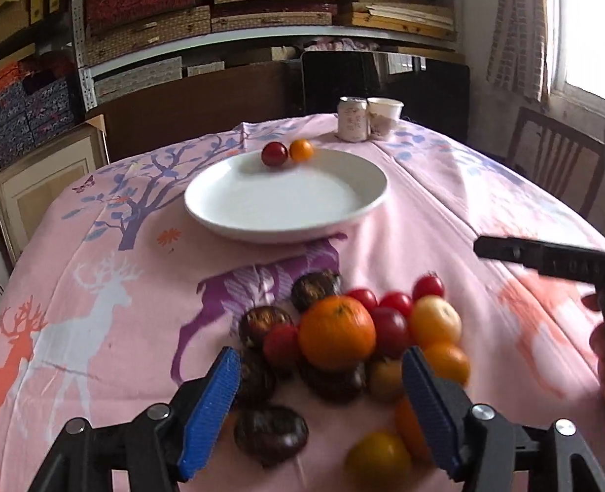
(1) Tell me the distance from the viewpoint to the large orange near (336,331).
Solution: About 163 mm.
(2) What depth would a depth sensor at the camera report for the paper cup near (384,115)?
Solution: About 573 mm.
(3) Which is the closer of the two, the white plate near (285,208) or the yellow fruit near (378,460)?
Solution: The yellow fruit.
(4) Say the depth of the spot at (358,254).
Solution: About 305 mm.
(5) Not the pixel distance, the real one: how far is the can near (353,118) from the red fruit near (274,154)?
Solution: About 222 mm.
